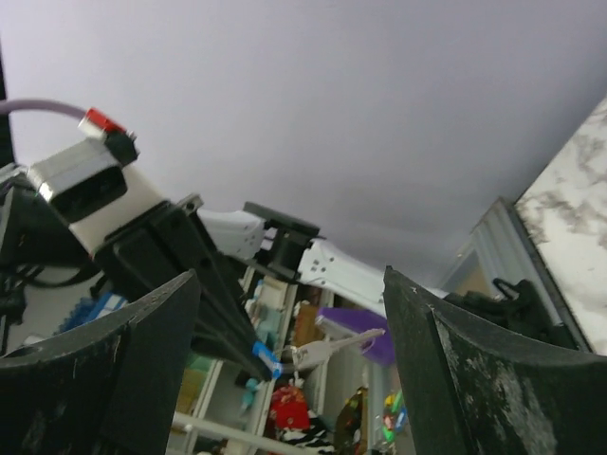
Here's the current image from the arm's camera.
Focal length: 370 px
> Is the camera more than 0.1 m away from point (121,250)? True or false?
true
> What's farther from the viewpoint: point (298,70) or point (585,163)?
Point (298,70) lies farther out.
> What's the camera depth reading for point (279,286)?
It's roughly 2.73 m from the lens.
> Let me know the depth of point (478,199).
The depth is 0.68 m.
